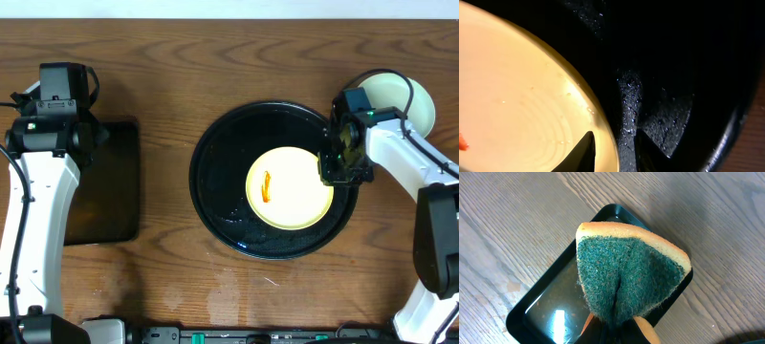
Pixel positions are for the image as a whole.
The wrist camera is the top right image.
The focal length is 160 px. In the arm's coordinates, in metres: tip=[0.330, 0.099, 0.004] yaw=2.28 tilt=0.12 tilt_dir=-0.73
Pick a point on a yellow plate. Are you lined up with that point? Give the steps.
Yellow plate: pixel (516, 110)
Going straight down, the gripper lands at: (611, 135)
Error right in the image ≈ -0.066 m
Error up in the image ≈ 0.011 m
Image right, in the arm's axes = (cos(yaw), sin(yaw)) = (cos(2.28), sin(2.28)) = (-0.651, 0.759)
Image up, in the arm's axes = (-sin(yaw), cos(yaw)) = (-0.759, -0.651)
Move = error right × image right + error up × image up = -0.066 × (-0.651, 0.759) + 0.011 × (-0.759, -0.651) = (0.035, -0.057) m
Target = tip + move = (0.330, 0.099) + (0.035, -0.057) = (0.365, 0.042) m
Length of the move = √(0.035² + (-0.057)²) = 0.067 m
Lined up (within 0.02 m)? 0.067 ≥ 0.02, so no
